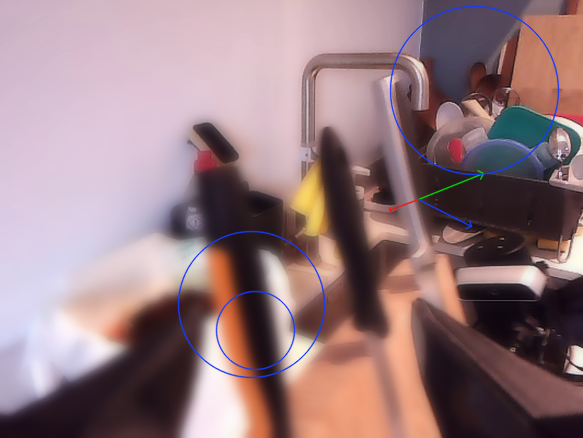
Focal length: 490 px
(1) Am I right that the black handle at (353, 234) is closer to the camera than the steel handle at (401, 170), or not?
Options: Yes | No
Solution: Yes
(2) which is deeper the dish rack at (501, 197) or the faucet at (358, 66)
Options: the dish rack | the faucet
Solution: the dish rack
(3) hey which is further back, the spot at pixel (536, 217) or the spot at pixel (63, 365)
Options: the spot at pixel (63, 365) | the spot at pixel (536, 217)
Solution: the spot at pixel (536, 217)
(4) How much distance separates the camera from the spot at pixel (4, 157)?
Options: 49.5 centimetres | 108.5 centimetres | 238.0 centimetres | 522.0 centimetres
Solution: 49.5 centimetres
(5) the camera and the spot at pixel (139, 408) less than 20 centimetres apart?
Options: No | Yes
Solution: Yes
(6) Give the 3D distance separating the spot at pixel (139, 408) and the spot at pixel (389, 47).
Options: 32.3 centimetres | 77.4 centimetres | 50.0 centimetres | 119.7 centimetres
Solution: 119.7 centimetres
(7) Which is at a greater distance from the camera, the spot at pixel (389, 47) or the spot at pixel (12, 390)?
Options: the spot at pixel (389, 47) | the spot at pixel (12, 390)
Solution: the spot at pixel (389, 47)
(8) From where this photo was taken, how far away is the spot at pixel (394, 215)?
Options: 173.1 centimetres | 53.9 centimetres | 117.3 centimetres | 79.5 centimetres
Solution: 117.3 centimetres
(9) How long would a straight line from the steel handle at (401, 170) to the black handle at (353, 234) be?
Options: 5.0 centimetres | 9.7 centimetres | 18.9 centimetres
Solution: 9.7 centimetres
